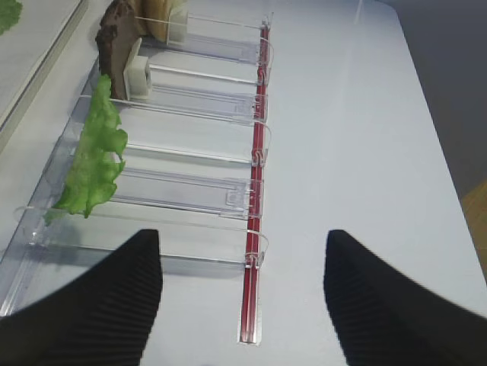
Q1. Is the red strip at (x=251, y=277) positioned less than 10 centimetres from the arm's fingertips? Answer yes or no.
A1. no

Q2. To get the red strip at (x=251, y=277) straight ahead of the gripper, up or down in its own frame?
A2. down

